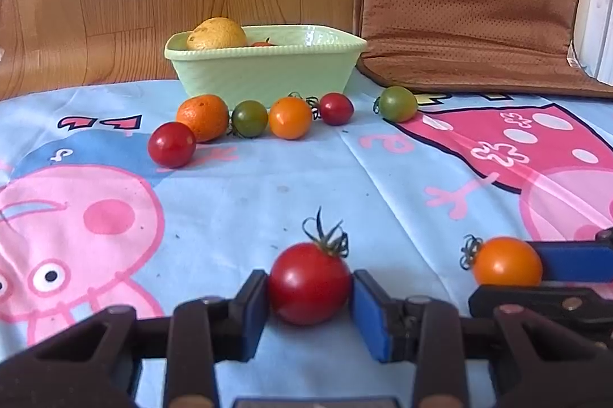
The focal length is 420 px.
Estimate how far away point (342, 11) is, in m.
0.494
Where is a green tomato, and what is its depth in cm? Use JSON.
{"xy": [249, 117], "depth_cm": 28.1}
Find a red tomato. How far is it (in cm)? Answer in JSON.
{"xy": [170, 144], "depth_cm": 24.2}
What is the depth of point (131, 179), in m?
0.238
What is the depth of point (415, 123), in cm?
32.0
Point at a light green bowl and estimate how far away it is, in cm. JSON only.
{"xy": [312, 60], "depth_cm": 32.5}
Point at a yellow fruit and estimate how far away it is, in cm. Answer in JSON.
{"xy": [218, 32], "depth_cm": 39.0}
